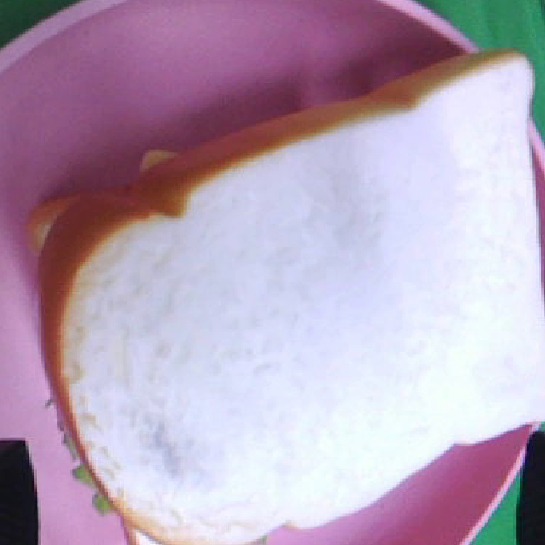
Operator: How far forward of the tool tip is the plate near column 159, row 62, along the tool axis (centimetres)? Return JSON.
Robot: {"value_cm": 9.0}
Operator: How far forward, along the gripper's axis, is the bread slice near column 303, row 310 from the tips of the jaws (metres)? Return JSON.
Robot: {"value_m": 0.052}
